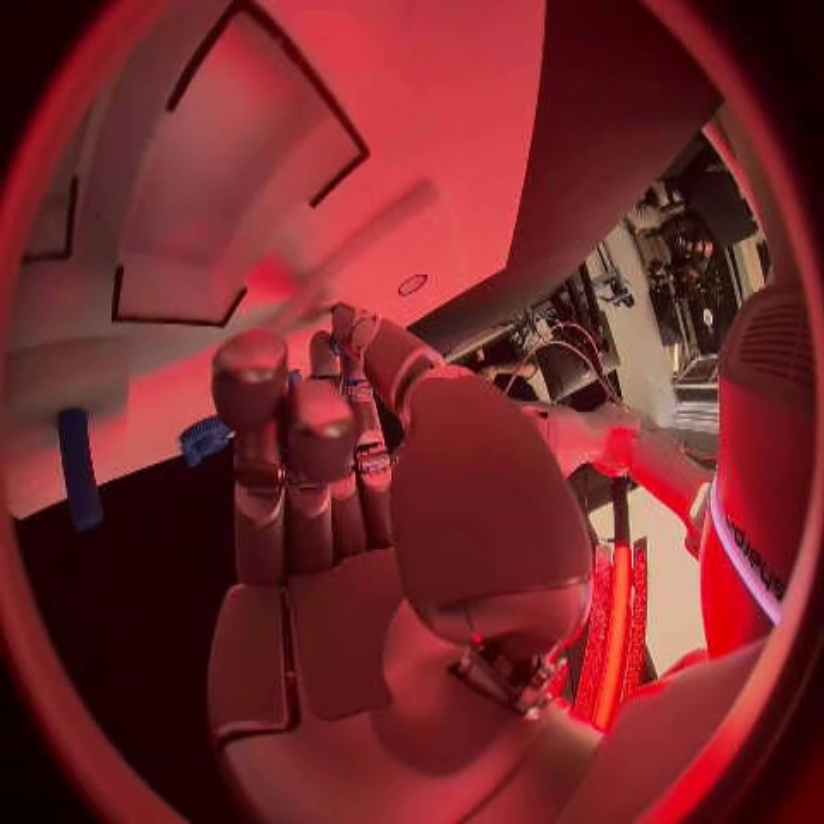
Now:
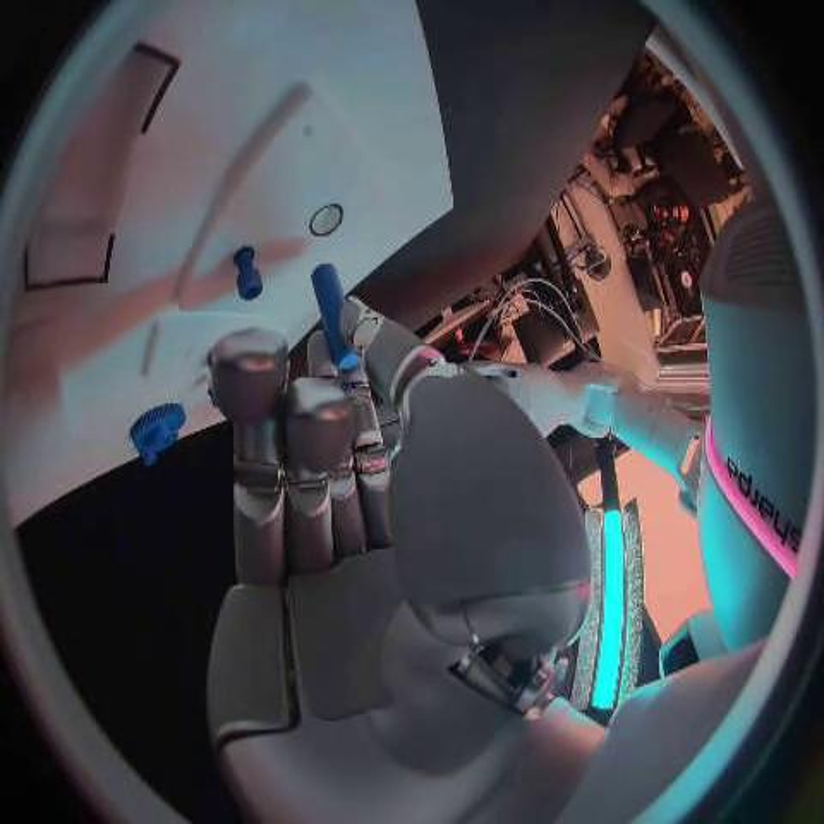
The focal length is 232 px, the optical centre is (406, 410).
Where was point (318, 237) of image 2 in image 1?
[402, 296]
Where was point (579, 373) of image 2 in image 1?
[602, 414]
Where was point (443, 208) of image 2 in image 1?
[498, 267]
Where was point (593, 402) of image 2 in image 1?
[612, 443]
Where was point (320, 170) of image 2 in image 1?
[419, 247]
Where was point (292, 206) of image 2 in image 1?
[389, 272]
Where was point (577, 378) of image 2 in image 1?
[600, 419]
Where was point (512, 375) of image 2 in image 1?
[543, 415]
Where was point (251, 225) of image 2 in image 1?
[354, 286]
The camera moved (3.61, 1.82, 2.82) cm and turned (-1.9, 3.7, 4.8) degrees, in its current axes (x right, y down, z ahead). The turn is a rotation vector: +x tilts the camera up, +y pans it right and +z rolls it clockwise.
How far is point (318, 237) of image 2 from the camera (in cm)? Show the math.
Same point in image 1: (402, 296)
Lens distortion: too large to triangulate
Estimated depth ≈ 12.5 cm
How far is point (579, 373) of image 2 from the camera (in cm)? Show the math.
Same point in image 1: (602, 414)
Lens distortion: too large to triangulate
Estimated depth ≈ 38.7 cm
